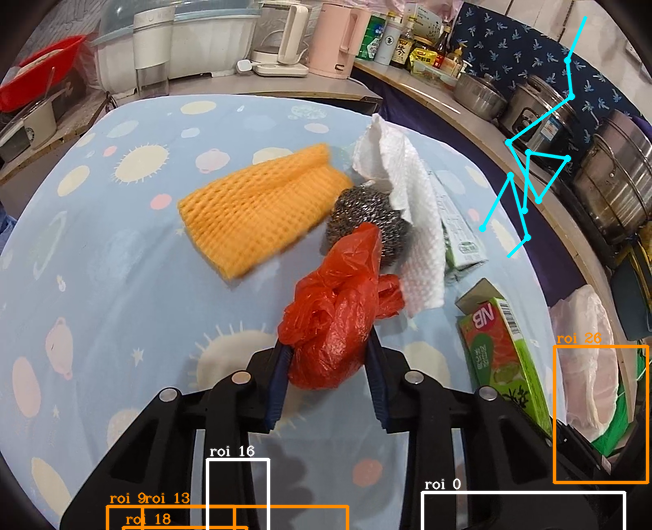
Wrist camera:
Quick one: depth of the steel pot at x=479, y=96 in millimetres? 543 mm
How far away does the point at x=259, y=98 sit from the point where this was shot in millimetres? 310 mm
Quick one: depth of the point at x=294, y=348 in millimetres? 101 mm
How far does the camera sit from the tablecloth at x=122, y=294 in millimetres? 125 mm
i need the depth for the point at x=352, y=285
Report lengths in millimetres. 110 mm
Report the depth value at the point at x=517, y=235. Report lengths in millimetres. 304 mm
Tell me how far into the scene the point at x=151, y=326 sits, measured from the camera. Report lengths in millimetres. 121 mm
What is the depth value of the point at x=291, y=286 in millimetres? 162 mm
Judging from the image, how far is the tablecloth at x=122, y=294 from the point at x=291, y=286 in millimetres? 118 mm
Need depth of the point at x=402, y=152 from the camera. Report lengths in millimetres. 154 mm
